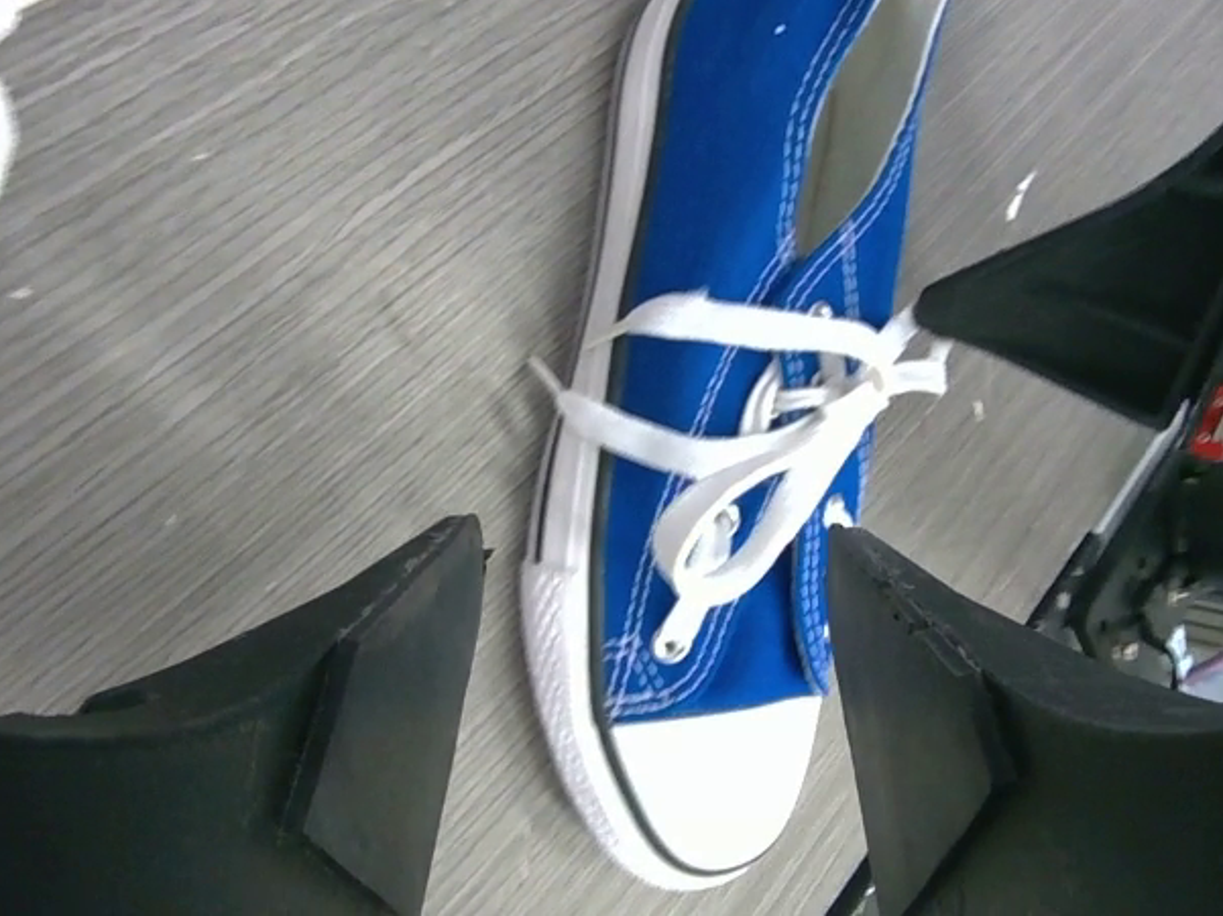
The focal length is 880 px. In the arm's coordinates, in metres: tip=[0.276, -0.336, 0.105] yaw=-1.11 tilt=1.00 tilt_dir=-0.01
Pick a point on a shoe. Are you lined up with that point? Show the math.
Shoe: pixel (721, 397)
Going straight down, the gripper lands at: (442, 496)
Error right in the image ≈ 0.052 m
Error up in the image ≈ 0.024 m
Image right, in the arm's axes = (cos(yaw), sin(yaw)) = (cos(-1.11), sin(-1.11)) = (0.445, -0.896)
Image up, in the arm's axes = (-sin(yaw), cos(yaw)) = (0.896, 0.445)
Move = error right · image right + error up · image up = 0.052 · (0.445, -0.896) + 0.024 · (0.896, 0.445) = (0.045, -0.036) m
Goal = tip + move = (0.276, -0.336) + (0.045, -0.036) = (0.321, -0.372) m
Distance to move = √(0.045² + (-0.036)²) = 0.058 m
Lined up (within 0.02 m)? 0.058 ≥ 0.02, so no
